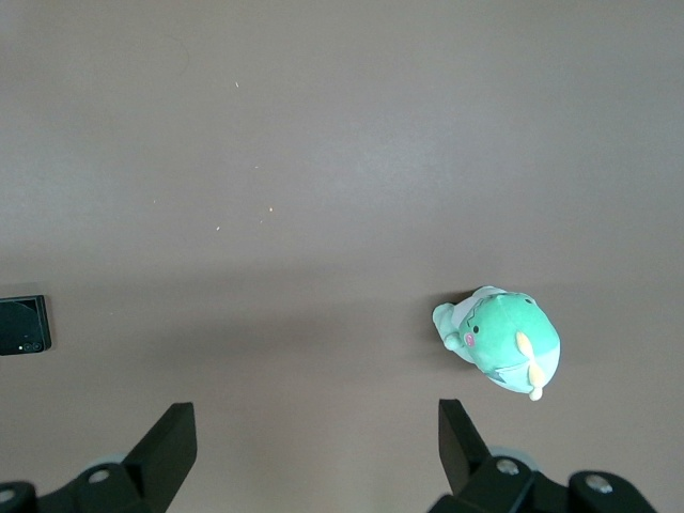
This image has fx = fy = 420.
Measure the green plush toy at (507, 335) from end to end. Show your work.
Physical span: about 14.1 cm
Edges: (461, 302), (555, 370)
Apparent span = sqrt((555 - 461)^2 + (370 - 302)^2) = 116 px
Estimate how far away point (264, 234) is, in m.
0.60
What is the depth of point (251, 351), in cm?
61.9
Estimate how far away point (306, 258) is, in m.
0.60
